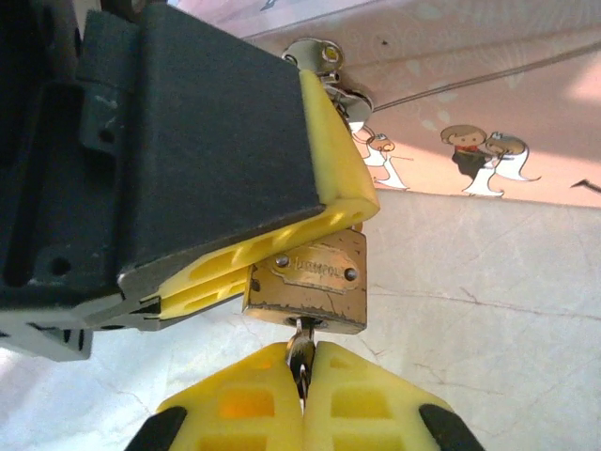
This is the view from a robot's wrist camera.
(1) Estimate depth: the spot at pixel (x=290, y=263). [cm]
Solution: The depth is 8.6 cm.
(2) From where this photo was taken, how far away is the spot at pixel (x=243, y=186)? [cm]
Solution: Maybe 6.3 cm.
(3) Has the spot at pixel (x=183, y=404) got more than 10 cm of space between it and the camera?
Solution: No
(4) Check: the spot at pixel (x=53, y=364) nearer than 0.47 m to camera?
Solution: Yes
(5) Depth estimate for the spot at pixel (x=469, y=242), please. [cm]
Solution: Depth: 13.8 cm.
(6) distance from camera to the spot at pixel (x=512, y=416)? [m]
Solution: It's roughly 0.105 m from the lens.
